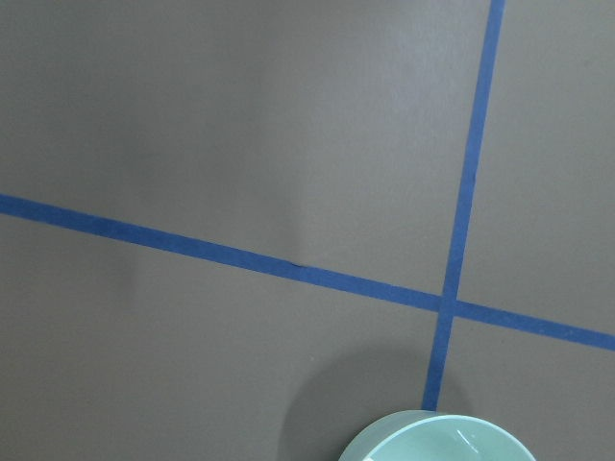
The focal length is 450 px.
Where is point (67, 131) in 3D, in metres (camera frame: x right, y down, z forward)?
(-0.113, -0.048, 0.209)

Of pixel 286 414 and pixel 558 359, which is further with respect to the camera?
pixel 558 359

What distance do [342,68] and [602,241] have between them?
18.1cm

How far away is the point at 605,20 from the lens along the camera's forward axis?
27.0cm

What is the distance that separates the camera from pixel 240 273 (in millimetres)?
220

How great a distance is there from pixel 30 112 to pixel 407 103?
188 millimetres

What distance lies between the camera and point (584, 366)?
0.252 meters

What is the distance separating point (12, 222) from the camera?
0.202m

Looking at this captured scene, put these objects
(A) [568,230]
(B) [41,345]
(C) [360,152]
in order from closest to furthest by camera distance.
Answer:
(B) [41,345] → (C) [360,152] → (A) [568,230]

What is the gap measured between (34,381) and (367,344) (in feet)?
0.515

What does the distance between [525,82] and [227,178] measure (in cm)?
17.9

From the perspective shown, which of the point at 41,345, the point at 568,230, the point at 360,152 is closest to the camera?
the point at 41,345

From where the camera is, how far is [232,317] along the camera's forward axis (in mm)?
217

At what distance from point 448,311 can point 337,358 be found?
0.065m

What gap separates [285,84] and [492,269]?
15.0 cm

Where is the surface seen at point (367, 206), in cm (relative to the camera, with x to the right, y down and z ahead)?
(3.2, -1.3, 23.4)

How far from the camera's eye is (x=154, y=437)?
0.208 meters

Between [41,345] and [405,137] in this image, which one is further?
[405,137]

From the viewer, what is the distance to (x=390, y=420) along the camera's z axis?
0.710 ft

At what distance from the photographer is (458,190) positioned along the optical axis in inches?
9.65

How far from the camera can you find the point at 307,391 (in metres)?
0.223

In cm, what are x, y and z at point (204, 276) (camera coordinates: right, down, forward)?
(-5.0, 2.1, 21.7)

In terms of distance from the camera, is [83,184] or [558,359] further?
[558,359]
